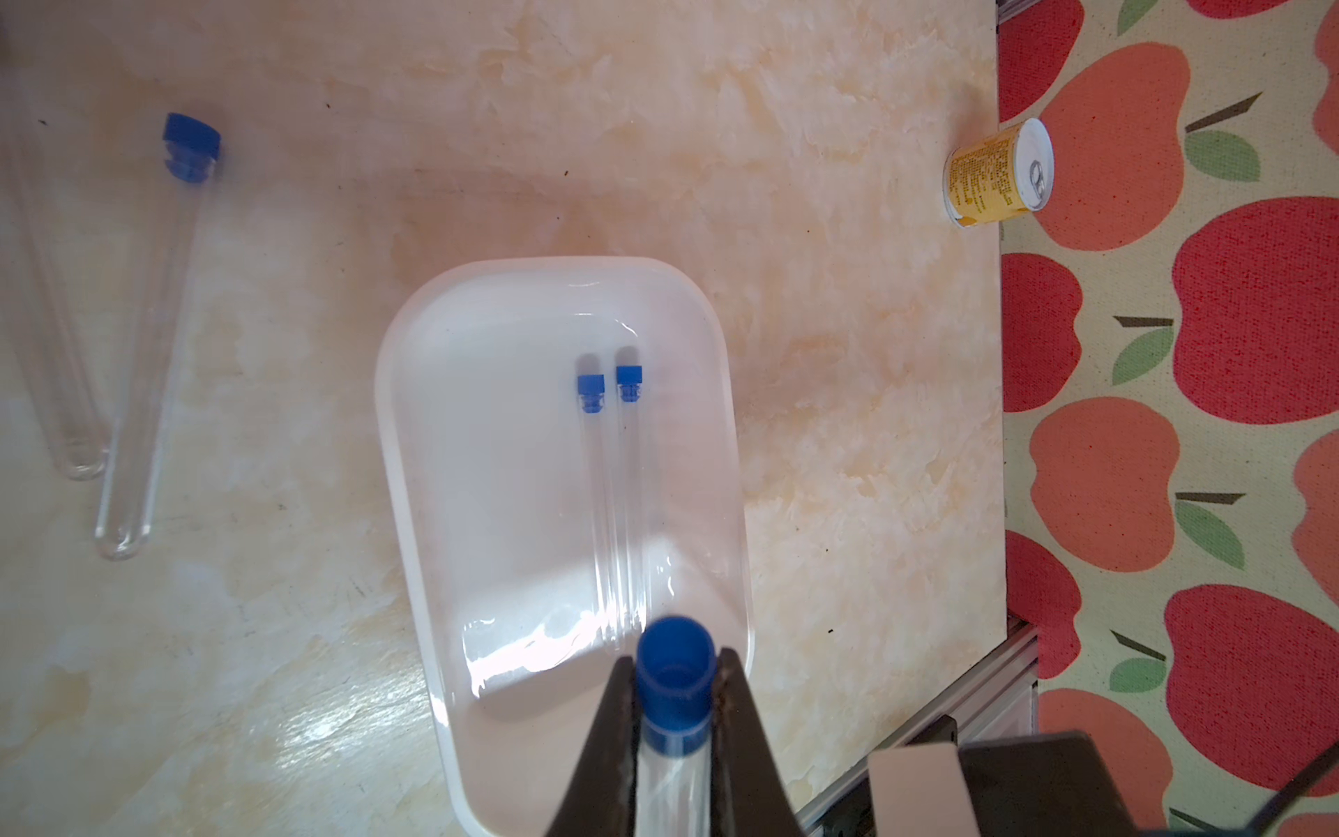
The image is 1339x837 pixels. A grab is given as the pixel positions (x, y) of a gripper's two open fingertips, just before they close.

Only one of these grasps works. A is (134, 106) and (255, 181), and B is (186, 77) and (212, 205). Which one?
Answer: A

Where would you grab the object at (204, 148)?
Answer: [[96, 116], [280, 179]]

